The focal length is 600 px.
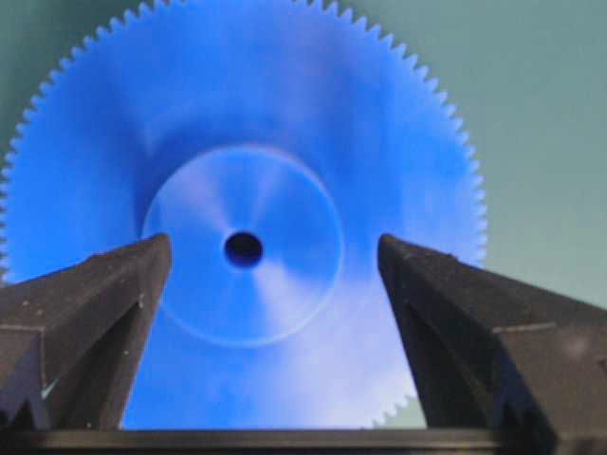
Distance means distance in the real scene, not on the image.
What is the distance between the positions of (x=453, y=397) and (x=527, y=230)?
0.312ft

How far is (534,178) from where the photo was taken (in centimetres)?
18.9

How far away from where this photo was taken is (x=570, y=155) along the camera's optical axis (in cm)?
18.9

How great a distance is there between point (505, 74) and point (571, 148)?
0.103 feet

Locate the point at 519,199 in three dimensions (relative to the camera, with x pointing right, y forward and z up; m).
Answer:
(0.072, 0.190, 0.008)

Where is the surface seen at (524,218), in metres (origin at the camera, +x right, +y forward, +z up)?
(0.074, 0.191, 0.002)

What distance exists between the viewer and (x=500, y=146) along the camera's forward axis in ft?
0.615

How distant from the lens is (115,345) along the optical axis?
126 mm

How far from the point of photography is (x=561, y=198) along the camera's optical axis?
0.191m

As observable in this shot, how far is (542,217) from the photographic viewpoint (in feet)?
0.628

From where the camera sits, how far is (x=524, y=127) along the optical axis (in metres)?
0.188

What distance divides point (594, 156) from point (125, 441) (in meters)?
0.171

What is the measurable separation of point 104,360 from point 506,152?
0.133 m

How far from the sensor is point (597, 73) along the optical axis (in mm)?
188

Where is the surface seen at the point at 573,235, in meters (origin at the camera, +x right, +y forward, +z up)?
(0.090, 0.193, -0.004)

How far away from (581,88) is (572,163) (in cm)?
2.4

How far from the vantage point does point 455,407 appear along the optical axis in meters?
0.112
